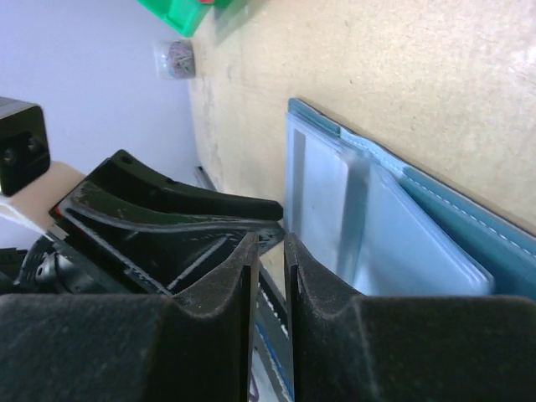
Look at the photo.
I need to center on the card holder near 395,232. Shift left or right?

Right, that's it.

